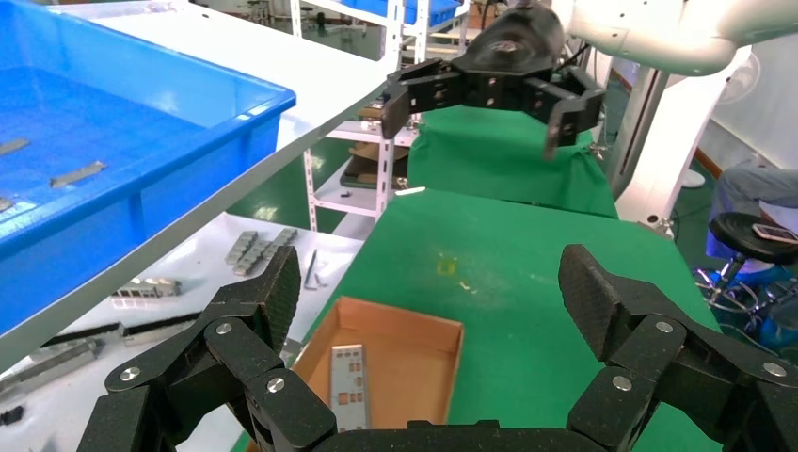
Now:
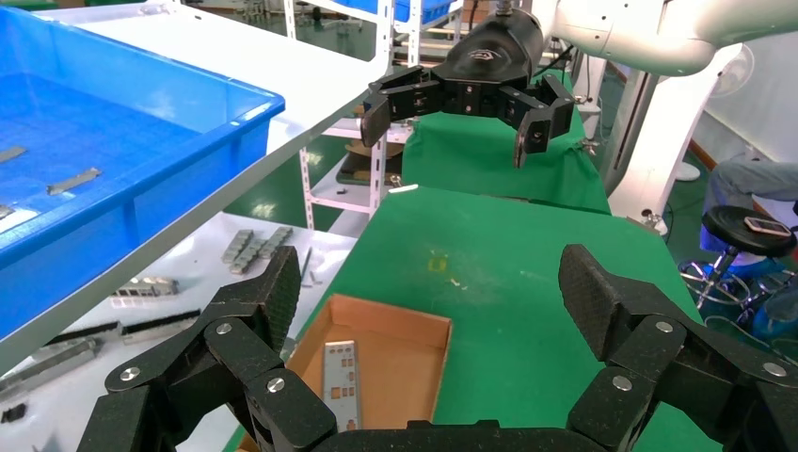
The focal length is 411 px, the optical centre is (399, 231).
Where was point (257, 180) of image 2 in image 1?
[265, 177]
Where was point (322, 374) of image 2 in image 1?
[329, 378]
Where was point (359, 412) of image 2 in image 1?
[367, 419]
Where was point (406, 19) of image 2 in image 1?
[413, 21]
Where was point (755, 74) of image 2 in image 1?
[761, 81]
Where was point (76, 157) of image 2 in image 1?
[81, 150]
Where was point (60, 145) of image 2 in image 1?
[64, 138]
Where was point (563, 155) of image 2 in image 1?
[570, 159]
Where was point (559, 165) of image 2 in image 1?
[566, 169]
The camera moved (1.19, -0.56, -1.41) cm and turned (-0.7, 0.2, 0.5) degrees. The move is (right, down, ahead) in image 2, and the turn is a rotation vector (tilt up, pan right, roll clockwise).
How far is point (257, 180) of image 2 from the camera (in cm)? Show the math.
Match in image 1: (265, 177)
Lens distortion: small
Without the rotation = (265, 177) rotated by (0.7, -0.2, -0.5) degrees = (263, 173)
Shift in y = 173 − 180 = -7 px, too small to triangulate
Depth ≈ 43.4 cm
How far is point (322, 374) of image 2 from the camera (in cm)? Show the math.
Match in image 1: (329, 378)
Lens distortion: small
Without the rotation = (329, 378) rotated by (0.7, -0.2, -0.5) degrees = (329, 373)
Shift in x = 329 − 322 = 7 px, too small to triangulate
Depth ≈ 53.9 cm
